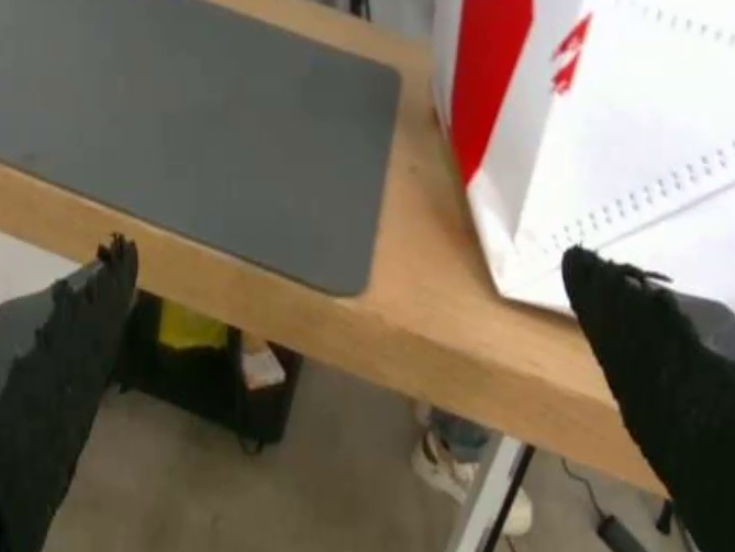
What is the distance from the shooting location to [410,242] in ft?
0.820

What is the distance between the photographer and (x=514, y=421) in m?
0.207

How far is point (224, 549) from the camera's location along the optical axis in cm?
100.7

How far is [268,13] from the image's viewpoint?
0.594 metres

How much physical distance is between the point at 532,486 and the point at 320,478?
0.554 metres

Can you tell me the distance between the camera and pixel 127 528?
964 mm

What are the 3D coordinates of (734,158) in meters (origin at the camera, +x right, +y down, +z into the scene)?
(0.134, -0.032, 0.210)

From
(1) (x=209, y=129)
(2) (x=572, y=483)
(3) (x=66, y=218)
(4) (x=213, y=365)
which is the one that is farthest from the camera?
(2) (x=572, y=483)

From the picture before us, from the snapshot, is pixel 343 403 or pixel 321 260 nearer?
pixel 321 260

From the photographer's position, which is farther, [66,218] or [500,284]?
[500,284]

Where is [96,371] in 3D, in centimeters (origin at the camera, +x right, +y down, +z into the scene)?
(-5.5, 1.5, 10.4)

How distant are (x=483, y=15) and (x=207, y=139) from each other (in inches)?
5.64

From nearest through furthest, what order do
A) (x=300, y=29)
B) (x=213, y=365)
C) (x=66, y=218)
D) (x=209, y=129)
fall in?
(x=66, y=218), (x=209, y=129), (x=300, y=29), (x=213, y=365)

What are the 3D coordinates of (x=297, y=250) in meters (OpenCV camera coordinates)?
(-0.029, -0.008, 0.212)

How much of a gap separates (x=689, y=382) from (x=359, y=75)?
417mm

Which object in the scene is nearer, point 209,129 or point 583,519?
point 209,129

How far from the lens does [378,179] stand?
29.8 cm

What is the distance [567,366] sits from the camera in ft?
0.698

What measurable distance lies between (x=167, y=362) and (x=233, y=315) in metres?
1.119

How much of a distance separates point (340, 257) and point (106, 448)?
3.381ft

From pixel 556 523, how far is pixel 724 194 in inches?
49.49

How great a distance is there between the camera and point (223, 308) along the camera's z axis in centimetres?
20.0

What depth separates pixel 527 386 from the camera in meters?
0.202
